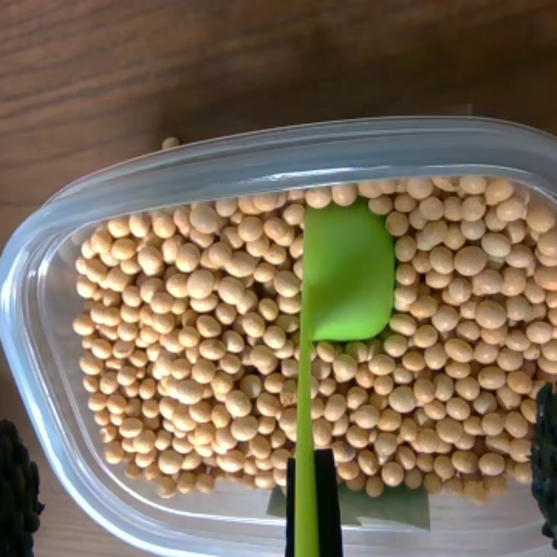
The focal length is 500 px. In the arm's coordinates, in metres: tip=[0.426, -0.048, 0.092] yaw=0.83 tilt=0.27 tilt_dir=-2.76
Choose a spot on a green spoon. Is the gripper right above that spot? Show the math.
Green spoon: pixel (350, 260)
Spot straight below the gripper: (309, 346)
Error right in the image ≈ 0.010 m
Error up in the image ≈ 0.026 m
Image right, in the arm's axes = (cos(yaw), sin(yaw)) = (cos(0.83), sin(0.83)) = (0.675, 0.738)
Image up, in the arm's axes = (-sin(yaw), cos(yaw)) = (-0.738, 0.675)
Move = error right × image right + error up × image up = 0.010 × (0.675, 0.738) + 0.026 × (-0.738, 0.675) = (-0.012, 0.025) m
Goal = tip + move = (0.426, -0.048) + (-0.012, 0.025) = (0.414, -0.023) m
Distance to move = √((-0.012)² + 0.025²) = 0.028 m
Lined up (within 0.02 m)? 0.028 ≥ 0.02, so no
